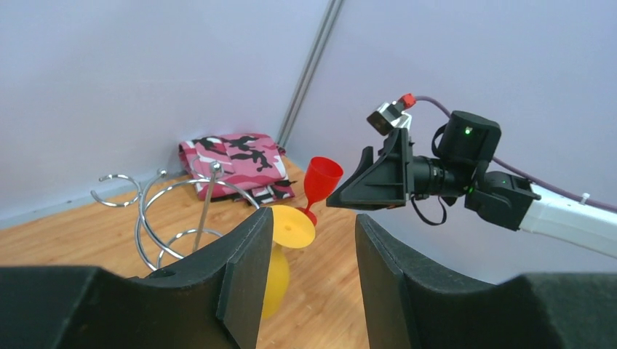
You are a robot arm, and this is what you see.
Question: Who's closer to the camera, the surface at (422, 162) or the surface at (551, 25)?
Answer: the surface at (422, 162)

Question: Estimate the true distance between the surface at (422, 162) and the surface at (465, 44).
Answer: 0.452 metres

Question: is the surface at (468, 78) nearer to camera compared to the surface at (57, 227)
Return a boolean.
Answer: false

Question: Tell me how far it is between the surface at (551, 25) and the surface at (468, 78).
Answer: 0.175 metres

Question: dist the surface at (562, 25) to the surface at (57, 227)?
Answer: 1.018 metres

